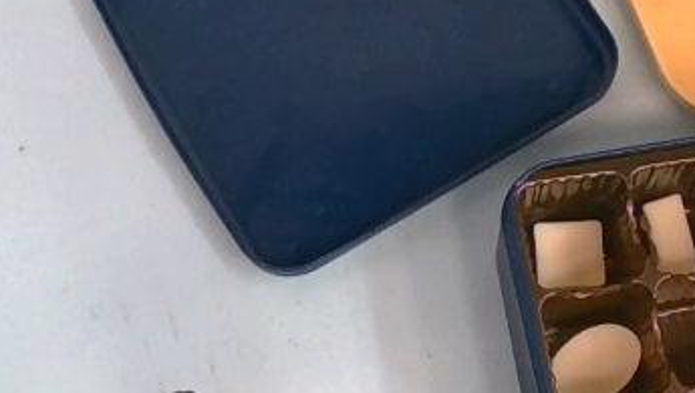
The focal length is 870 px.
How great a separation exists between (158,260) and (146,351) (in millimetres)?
39

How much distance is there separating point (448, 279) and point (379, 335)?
37 millimetres

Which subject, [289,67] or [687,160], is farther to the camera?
[289,67]

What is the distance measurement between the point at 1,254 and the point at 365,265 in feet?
0.51

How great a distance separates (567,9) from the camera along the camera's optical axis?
15.63 inches

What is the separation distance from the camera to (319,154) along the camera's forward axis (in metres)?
0.39

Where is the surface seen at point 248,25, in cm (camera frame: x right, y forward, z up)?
(-4.2, 41.3, 7.6)

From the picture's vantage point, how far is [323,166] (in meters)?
0.39

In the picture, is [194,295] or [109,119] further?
[109,119]

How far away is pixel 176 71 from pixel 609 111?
0.635 feet

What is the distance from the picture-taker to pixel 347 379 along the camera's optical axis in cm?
35.3

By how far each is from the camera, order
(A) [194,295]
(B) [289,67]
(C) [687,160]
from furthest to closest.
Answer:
1. (B) [289,67]
2. (A) [194,295]
3. (C) [687,160]

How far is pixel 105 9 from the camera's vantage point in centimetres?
42.1

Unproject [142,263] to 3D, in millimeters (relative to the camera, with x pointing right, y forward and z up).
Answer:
(-85, 381, -29)

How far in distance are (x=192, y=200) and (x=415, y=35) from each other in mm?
124

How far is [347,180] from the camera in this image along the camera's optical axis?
382 millimetres

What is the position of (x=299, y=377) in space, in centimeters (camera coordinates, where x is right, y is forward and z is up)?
(-1.9, 35.6, -7.5)

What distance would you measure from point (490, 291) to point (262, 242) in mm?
99

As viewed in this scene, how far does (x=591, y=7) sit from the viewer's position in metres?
0.39

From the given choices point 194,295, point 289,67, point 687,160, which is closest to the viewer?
point 687,160

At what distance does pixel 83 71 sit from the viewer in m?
0.42

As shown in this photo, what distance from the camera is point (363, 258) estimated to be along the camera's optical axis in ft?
1.21
